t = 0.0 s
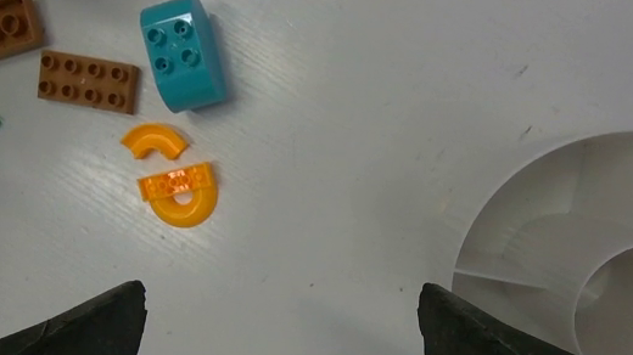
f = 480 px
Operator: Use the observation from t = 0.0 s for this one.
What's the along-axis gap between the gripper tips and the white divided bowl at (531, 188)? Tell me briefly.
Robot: 4.4 in along the approach axis.
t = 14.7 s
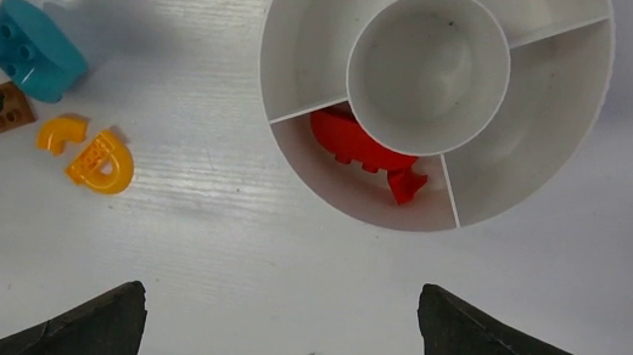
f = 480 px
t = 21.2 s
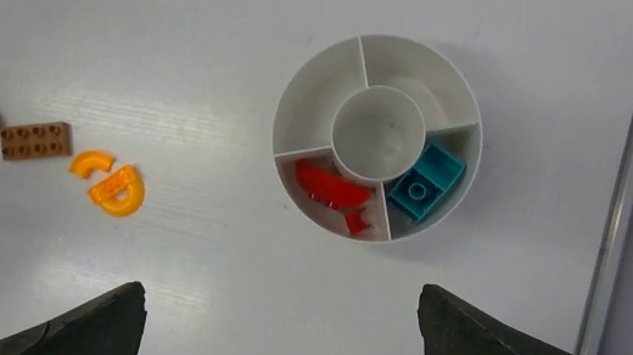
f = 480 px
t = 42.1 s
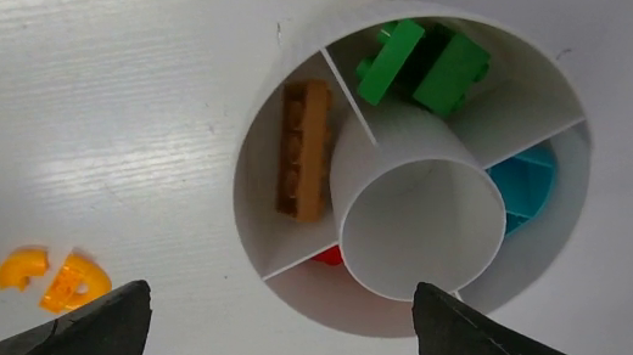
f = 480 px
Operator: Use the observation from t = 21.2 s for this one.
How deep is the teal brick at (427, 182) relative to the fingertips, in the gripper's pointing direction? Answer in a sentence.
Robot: The teal brick at (427, 182) is 7.1 in ahead.
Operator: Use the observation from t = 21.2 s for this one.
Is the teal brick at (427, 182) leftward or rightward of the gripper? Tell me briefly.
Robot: Right, judging by the image.
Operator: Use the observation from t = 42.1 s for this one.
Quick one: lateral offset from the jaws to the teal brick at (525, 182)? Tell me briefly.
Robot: Roughly 4.3 in to the right.
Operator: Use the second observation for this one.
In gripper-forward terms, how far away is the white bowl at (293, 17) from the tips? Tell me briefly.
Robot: Approx. 6.3 in.
